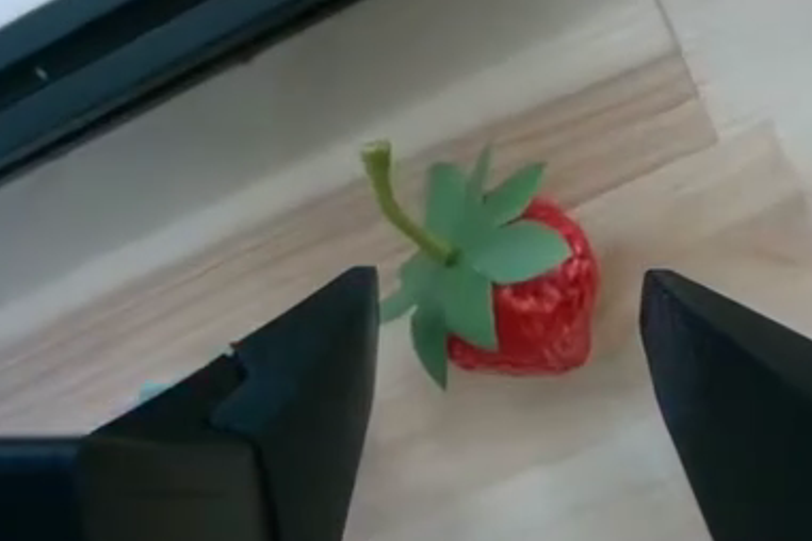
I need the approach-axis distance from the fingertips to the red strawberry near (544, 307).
0.011 m
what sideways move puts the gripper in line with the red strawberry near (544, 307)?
Right 0.007 m
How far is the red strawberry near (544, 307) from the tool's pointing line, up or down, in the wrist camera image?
Down 0.008 m
